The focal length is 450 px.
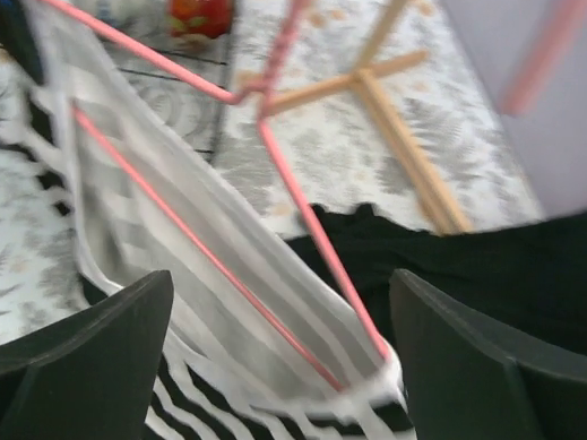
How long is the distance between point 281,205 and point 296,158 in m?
0.069

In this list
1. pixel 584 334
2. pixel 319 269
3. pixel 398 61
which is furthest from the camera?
pixel 398 61

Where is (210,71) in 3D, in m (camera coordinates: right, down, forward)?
(-0.103, -0.185, 0.553)

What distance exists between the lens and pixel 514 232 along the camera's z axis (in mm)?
464

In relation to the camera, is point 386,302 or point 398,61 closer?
point 386,302

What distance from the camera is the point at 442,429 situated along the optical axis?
99 mm

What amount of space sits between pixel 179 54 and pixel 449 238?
386 mm

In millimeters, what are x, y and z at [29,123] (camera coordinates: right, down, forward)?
(-160, -58, 264)

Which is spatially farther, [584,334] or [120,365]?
[584,334]

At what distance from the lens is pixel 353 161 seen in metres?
0.585

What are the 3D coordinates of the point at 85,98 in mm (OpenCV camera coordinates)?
(-108, -63, 228)

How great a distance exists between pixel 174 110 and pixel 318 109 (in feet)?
0.618

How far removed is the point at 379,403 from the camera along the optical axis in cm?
20.5

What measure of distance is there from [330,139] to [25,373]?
545mm

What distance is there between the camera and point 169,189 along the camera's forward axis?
0.753 feet

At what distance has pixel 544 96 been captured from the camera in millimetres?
638

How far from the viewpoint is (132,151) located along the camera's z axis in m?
0.233

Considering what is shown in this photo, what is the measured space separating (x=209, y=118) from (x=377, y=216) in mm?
236

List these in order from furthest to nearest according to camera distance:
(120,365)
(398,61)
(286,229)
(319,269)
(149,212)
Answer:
1. (398,61)
2. (286,229)
3. (319,269)
4. (149,212)
5. (120,365)

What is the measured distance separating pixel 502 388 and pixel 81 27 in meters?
0.220

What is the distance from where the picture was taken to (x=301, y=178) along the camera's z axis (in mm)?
555

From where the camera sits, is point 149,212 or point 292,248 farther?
point 292,248

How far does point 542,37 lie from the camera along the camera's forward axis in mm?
626
